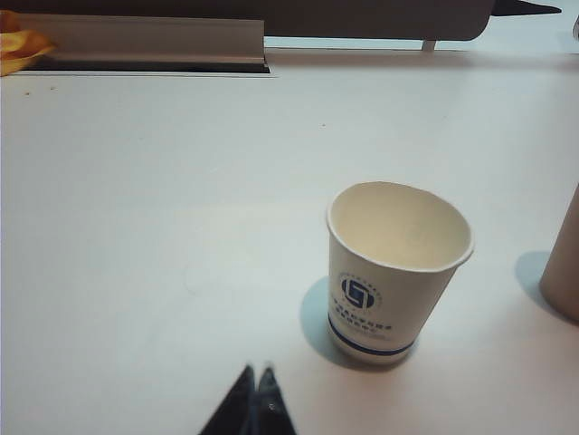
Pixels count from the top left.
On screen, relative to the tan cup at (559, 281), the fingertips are lower.
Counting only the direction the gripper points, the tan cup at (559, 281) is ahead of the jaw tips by 153 millimetres.
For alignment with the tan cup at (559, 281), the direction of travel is right.
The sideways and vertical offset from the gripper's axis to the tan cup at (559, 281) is 179 millimetres to the right and 87 millimetres down.
